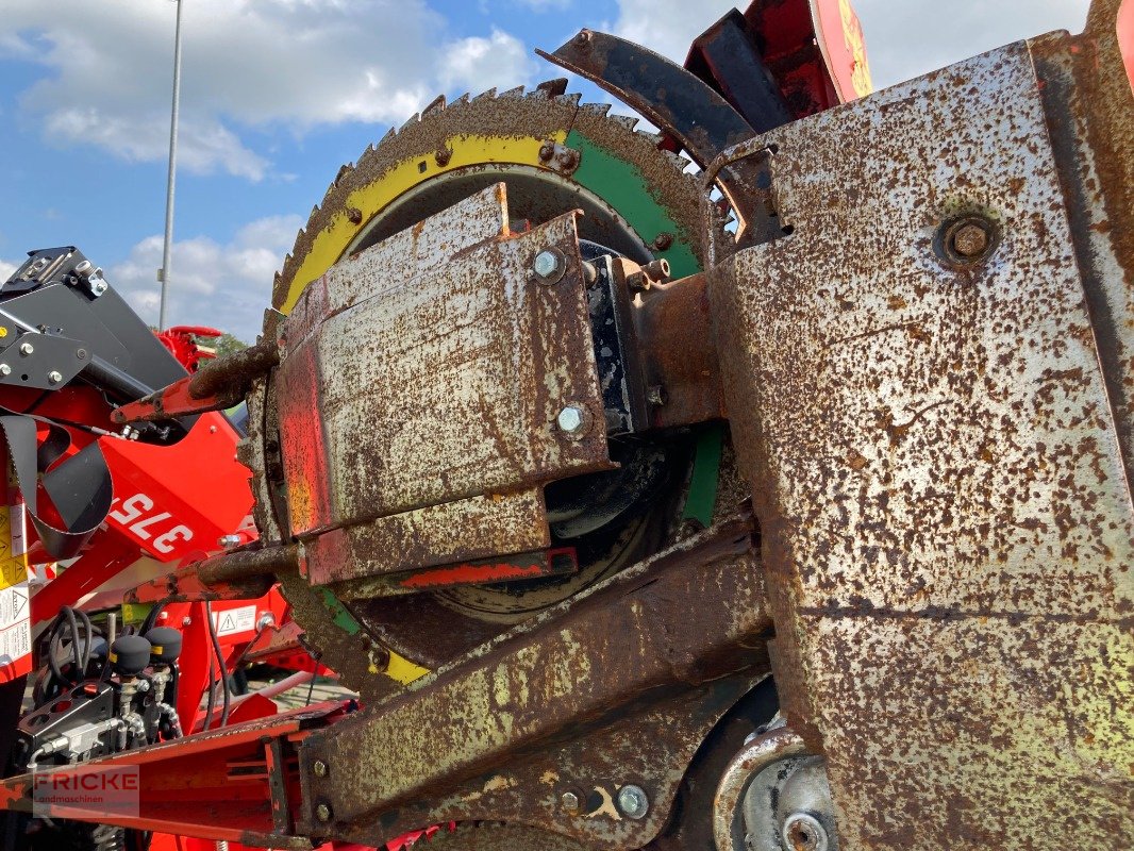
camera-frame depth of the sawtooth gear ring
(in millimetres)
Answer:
It's roughly 1576 millimetres from the lens.
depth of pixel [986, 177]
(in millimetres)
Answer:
It's roughly 1049 millimetres from the lens.
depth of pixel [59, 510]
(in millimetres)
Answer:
It's roughly 2016 millimetres from the lens.
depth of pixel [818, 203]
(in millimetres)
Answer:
It's roughly 1109 millimetres from the lens.
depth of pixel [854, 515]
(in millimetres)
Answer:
It's roughly 1071 millimetres from the lens.
